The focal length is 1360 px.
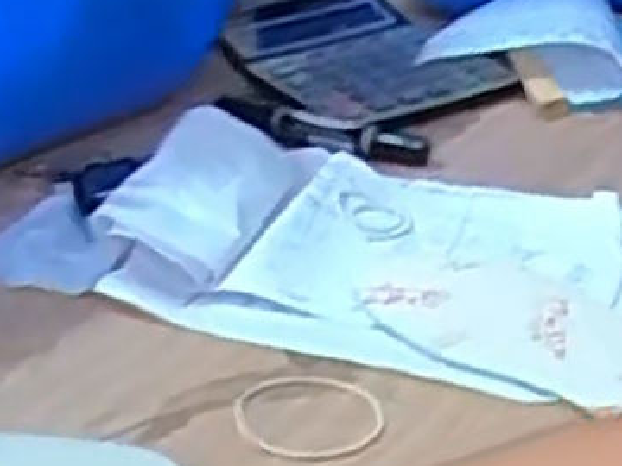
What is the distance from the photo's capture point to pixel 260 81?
81.7 cm

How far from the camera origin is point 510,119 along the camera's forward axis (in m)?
0.784

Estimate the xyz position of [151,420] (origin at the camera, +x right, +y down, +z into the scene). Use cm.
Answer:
(-6.0, 7.0, 50.5)

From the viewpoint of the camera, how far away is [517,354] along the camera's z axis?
0.533m

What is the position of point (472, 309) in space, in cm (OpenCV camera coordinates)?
(6.5, 3.1, 56.6)

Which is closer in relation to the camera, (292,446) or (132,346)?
(292,446)

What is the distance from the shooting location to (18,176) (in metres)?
0.735

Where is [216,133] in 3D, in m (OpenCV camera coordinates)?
(-0.048, -0.050, 0.683)

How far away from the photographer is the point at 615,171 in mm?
698

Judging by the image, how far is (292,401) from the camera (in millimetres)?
516

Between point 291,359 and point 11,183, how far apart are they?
0.255 metres

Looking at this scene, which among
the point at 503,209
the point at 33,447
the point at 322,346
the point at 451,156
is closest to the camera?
the point at 33,447

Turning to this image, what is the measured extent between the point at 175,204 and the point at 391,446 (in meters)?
0.184

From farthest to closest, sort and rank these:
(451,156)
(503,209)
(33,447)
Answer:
1. (451,156)
2. (503,209)
3. (33,447)

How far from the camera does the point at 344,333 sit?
0.560m

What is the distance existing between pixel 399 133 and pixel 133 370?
264 millimetres

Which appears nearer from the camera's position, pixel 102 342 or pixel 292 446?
pixel 292 446

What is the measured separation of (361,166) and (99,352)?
19.7 cm

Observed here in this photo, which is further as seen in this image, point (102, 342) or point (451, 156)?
point (451, 156)

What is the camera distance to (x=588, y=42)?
0.810 m

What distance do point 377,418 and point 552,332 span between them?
0.087 meters

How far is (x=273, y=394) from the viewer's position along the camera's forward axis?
0.522 meters

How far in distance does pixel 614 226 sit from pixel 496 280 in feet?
0.216
